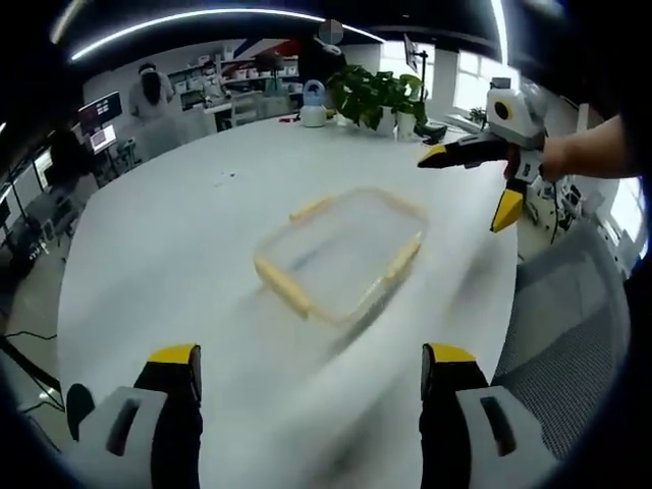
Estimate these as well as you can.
How far away from the viewer does the white table at (163, 234) sit? Round it.
The white table at (163, 234) sits about 12 in away.
What's the as-the-crow-flies distance from the white table at (163, 234) to pixel (180, 264)? Round it.
Roughly 4 in in a straight line.
At what distance from the camera does pixel (180, 264) appear? Round it.
The depth is 10 in.
